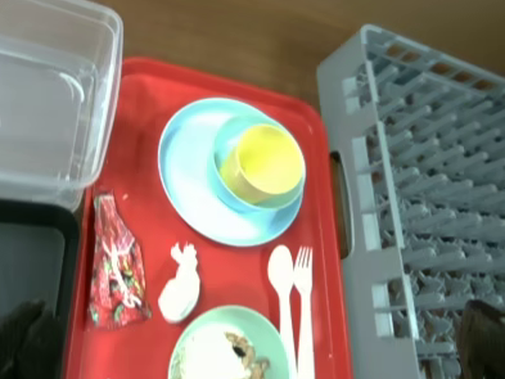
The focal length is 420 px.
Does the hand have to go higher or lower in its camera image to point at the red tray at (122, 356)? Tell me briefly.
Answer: Down in the wrist-cam view.
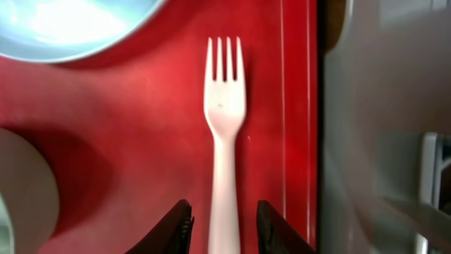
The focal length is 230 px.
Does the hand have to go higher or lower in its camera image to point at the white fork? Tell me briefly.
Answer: Up in the wrist-cam view.
